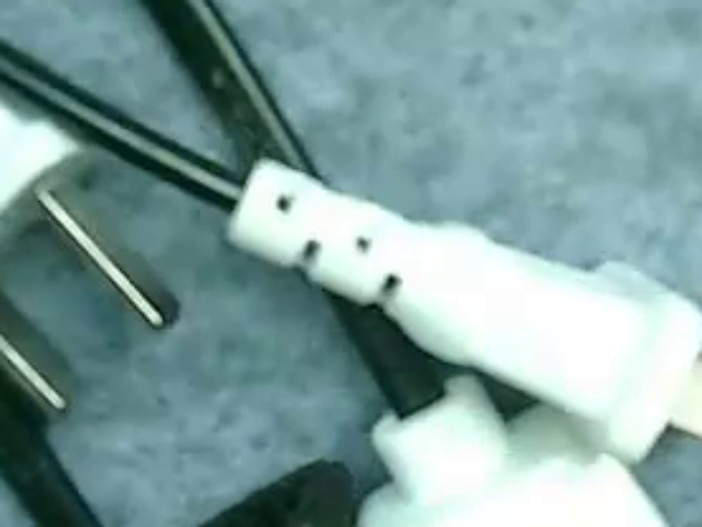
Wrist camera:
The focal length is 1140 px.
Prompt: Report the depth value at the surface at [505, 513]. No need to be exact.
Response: 11 centimeters

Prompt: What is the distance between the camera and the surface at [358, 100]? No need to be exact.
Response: 12 centimeters

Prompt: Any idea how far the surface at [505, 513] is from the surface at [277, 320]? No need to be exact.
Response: 3 centimeters

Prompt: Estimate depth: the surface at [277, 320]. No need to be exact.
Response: 12 centimeters

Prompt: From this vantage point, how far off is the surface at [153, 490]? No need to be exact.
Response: 13 centimeters

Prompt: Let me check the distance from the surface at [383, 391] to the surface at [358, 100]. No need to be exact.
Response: 3 centimeters

